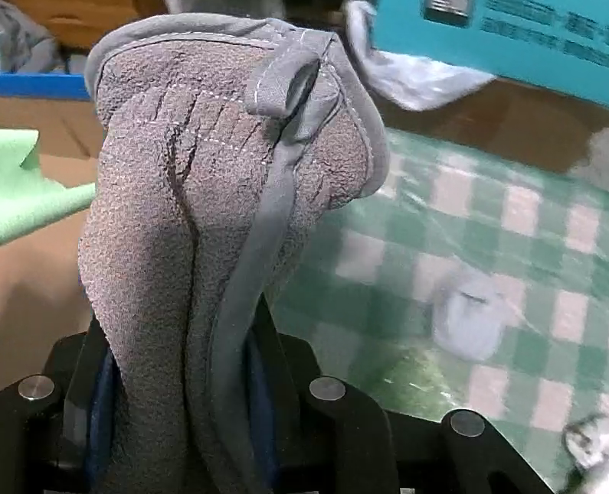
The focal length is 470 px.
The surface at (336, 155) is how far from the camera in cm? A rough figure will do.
11 centimetres
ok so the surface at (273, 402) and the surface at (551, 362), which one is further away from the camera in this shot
The surface at (551, 362)
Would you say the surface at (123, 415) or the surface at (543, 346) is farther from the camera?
The surface at (543, 346)
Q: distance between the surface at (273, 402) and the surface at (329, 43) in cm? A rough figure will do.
9 centimetres
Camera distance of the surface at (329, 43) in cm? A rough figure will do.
11 centimetres
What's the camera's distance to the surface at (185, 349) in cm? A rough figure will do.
10 centimetres
